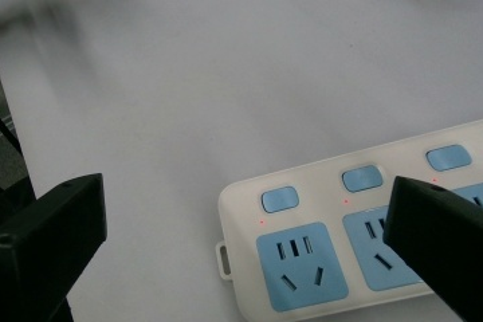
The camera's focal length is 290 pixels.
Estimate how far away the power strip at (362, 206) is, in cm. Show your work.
True size ≈ 6.9 cm
Edge pixels: (349, 155), (386, 300)
Size in the image = √((386 − 349)² + (300 − 155)²) = 150 px
Depth = focal length × true size ÷ size in the image = 290 × 6.9 ÷ 150 = 13.3 cm
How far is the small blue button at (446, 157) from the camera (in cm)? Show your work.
True size ≈ 1.8 cm
Edge pixels: (429, 162), (467, 153)
Size in the image = √((467 − 429)² + (162 − 153)²) = 39 px
Depth = focal length × true size ÷ size in the image = 290 × 1.8 ÷ 39 = 13.4 cm
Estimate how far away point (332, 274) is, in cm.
13.0
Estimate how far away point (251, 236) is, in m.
0.144
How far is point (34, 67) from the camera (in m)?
0.285
